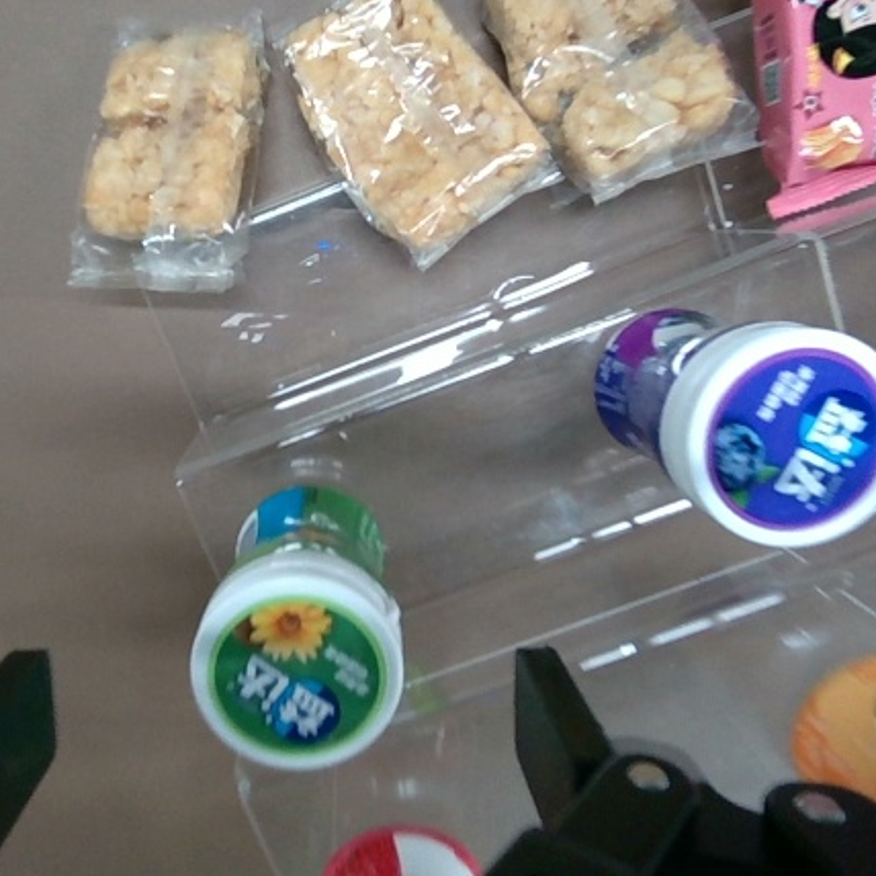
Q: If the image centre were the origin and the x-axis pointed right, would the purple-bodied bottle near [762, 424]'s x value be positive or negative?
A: positive
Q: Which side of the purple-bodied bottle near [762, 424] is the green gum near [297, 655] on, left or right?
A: left
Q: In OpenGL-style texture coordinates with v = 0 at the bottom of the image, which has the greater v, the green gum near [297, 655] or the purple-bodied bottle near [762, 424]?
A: the purple-bodied bottle
